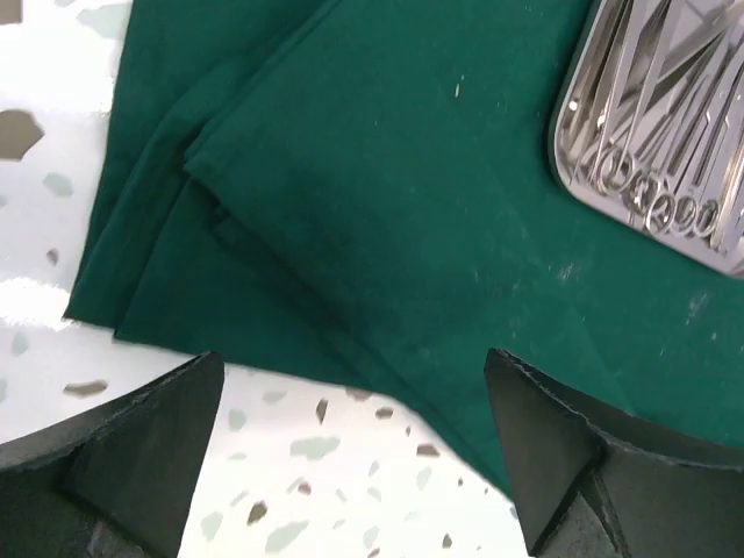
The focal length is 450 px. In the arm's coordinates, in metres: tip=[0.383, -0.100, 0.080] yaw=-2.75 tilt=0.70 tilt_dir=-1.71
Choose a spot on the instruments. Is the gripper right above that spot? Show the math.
Instruments: pixel (663, 105)
Spot straight below the gripper: (304, 304)
Gap right in the picture ~ 0.220 m
Gap up in the picture ~ 0.097 m
Picture right, in the arm's axes = (cos(yaw), sin(yaw)) = (cos(-2.75), sin(-2.75)) = (-0.924, -0.382)
Picture up, in the arm's axes = (-sin(yaw), cos(yaw)) = (0.382, -0.924)
Move = gap right * picture right + gap up * picture up = 0.220 * (-0.924, -0.382) + 0.097 * (0.382, -0.924) = (-0.166, -0.174) m
Goal = tip + move = (0.383, -0.100) + (-0.166, -0.174) = (0.217, -0.274) m
Distance to move = sqrt((-0.166)**2 + (-0.174)**2) = 0.240 m
Lined up (within 0.02 m)? 0.240 >= 0.02, so no
